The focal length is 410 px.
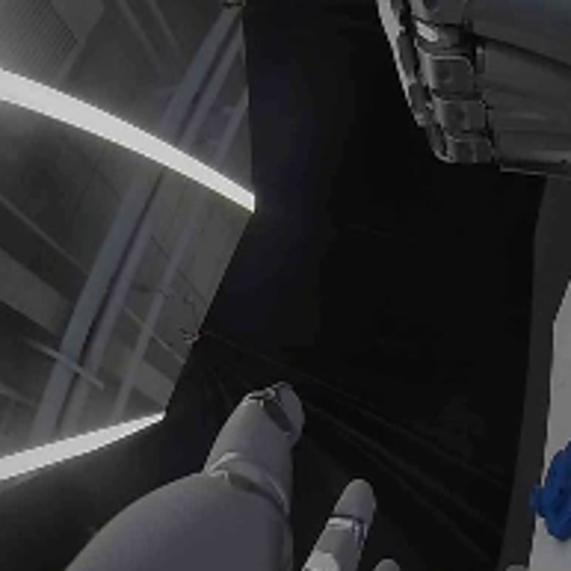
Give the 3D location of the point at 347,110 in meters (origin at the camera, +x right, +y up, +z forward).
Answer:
(0.242, 0.544, 1.552)

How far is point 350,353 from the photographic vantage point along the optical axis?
1.337 metres

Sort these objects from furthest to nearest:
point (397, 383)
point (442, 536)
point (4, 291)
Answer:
1. point (4, 291)
2. point (397, 383)
3. point (442, 536)

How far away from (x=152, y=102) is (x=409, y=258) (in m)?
2.350

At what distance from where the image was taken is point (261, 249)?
1.808 m

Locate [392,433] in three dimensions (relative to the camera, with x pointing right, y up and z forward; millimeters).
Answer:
(320, -331, 1127)

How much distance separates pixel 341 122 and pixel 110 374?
6.112 ft

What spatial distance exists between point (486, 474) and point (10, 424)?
264.6 centimetres

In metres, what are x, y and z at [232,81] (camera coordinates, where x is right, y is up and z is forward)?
(-0.356, 1.235, 2.957)

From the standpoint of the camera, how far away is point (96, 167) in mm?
2657

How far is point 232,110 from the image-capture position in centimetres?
292.6

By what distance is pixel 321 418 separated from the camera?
1.231 meters

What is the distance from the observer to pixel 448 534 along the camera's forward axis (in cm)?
89.8

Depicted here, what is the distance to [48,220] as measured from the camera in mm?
2399

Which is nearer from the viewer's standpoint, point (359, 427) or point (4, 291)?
point (359, 427)

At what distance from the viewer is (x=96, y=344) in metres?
2.383

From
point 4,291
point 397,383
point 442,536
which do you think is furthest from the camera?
point 4,291

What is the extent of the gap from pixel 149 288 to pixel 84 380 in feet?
2.226

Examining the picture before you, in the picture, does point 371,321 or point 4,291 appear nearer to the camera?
point 371,321

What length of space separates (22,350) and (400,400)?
2250mm

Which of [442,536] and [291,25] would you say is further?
[291,25]

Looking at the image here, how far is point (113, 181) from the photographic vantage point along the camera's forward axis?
8.876 ft

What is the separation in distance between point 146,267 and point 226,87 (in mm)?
1225
